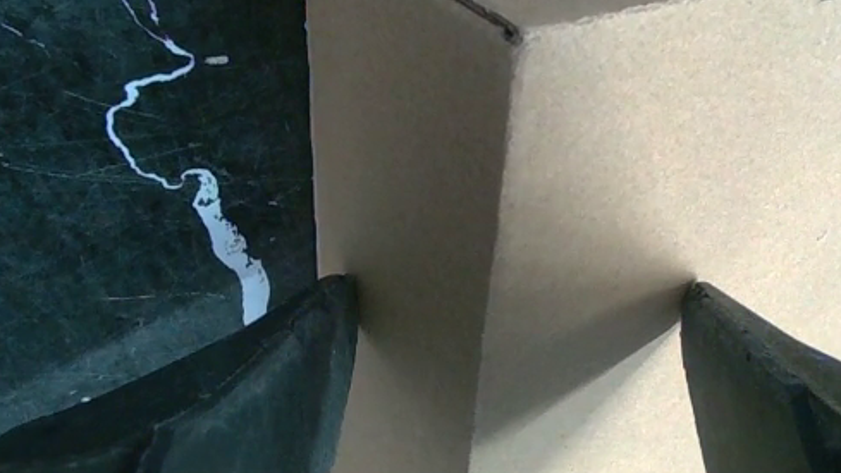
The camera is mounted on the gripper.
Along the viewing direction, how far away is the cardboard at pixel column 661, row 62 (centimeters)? Estimated at 9.9 cm.
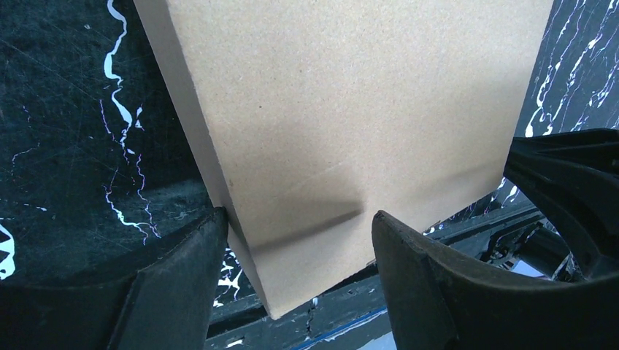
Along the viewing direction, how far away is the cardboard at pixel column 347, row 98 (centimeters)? Estimated at 12.4 cm.
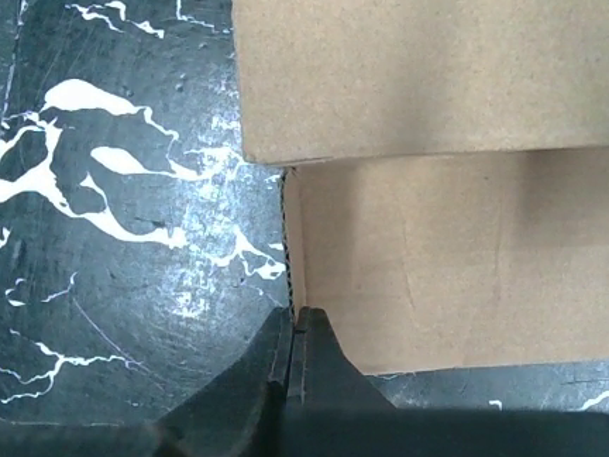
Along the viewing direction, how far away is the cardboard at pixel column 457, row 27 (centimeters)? Estimated at 8.8 cm.
